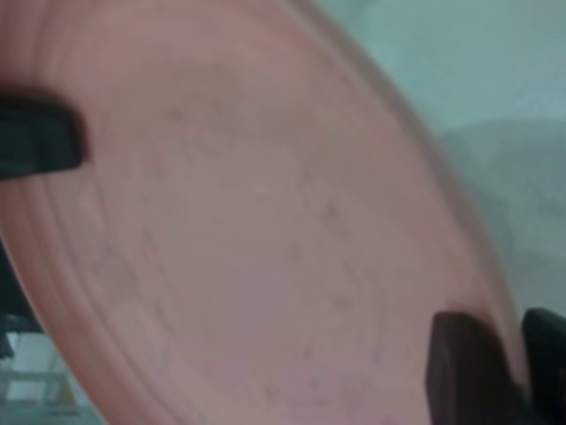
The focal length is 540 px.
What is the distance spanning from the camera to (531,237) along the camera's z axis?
0.708 feet

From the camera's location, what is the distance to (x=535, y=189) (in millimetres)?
219

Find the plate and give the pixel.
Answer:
(248,230)

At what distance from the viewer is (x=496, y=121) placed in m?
0.241

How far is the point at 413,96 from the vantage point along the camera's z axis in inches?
11.11

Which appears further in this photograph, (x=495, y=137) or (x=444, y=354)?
(x=495, y=137)

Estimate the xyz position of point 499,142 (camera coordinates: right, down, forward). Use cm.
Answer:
(9.7, -3.3, 23.7)

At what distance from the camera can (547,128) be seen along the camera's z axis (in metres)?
0.221

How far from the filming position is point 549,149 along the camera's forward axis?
219 mm

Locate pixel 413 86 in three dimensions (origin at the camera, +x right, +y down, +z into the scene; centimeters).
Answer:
(7.1, -6.9, 28.4)

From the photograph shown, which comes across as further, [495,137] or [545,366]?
[495,137]

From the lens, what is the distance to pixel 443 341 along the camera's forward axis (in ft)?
0.374

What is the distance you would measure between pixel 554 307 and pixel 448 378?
126 millimetres

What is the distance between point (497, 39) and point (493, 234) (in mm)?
92

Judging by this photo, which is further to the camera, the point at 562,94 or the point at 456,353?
the point at 562,94

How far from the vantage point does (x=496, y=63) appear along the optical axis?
0.812ft

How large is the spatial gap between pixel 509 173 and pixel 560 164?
0.068 ft

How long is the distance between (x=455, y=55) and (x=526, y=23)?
0.036 metres
